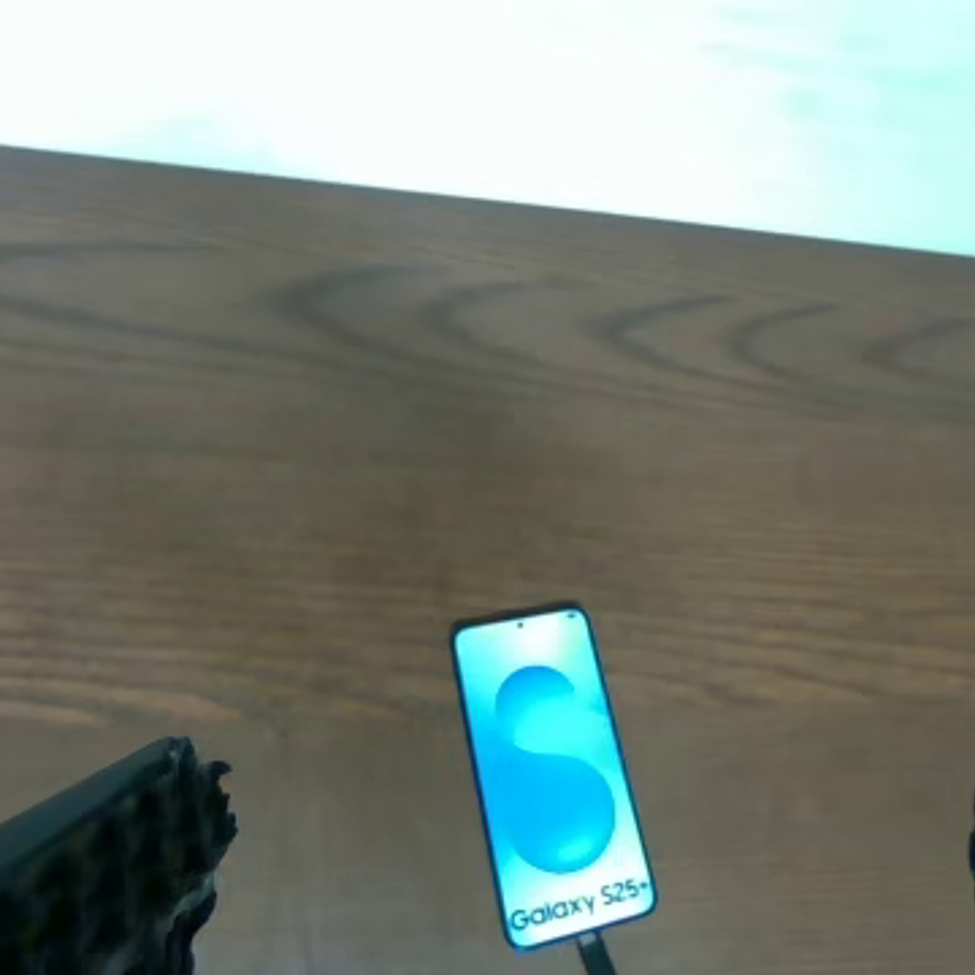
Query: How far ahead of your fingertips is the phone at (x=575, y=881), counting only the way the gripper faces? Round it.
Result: 22 centimetres
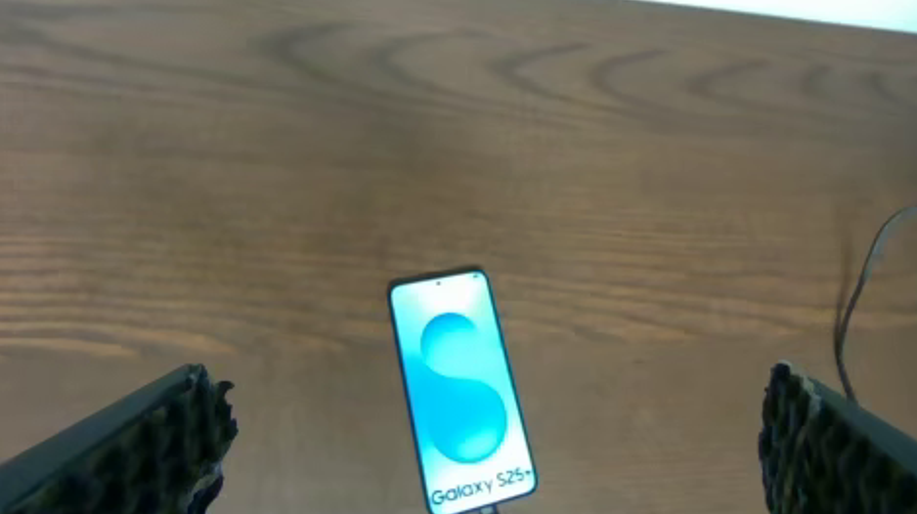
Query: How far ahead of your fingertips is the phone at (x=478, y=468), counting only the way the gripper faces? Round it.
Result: 22 centimetres
